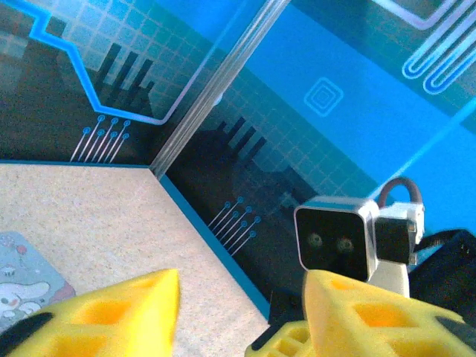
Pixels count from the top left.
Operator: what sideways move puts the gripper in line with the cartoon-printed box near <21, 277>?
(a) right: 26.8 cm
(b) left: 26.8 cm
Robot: (b)
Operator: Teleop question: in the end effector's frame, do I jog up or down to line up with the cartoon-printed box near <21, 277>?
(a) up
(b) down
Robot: (b)
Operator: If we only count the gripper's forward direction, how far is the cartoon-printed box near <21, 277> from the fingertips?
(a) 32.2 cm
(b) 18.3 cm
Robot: (b)
